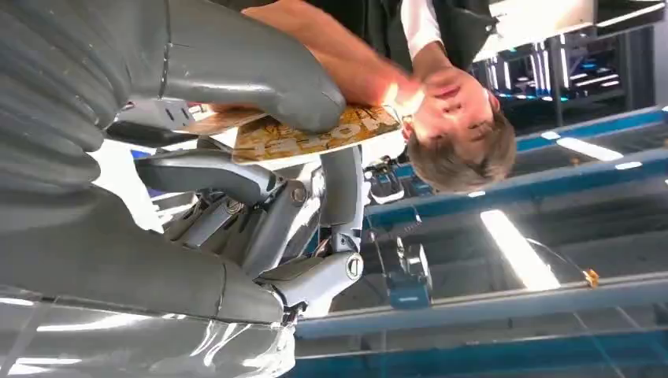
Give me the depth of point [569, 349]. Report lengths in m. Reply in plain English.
The range from the camera to point [569, 349] is 1.89 m.

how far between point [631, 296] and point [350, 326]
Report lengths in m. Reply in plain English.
A string stretched from point [631, 296] to point [350, 326] would measure 1.70 m.

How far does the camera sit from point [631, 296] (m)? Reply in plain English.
Relative to the camera, point [631, 296] sits at a depth of 1.95 m.

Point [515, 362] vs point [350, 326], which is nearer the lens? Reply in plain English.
The nearer to the camera, of point [515, 362] and point [350, 326], is point [515, 362].

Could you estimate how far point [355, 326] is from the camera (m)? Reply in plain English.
Relative to the camera, point [355, 326] sits at a depth of 2.38 m.

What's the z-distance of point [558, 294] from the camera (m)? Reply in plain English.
Point [558, 294] has a depth from the camera of 2.05 m.

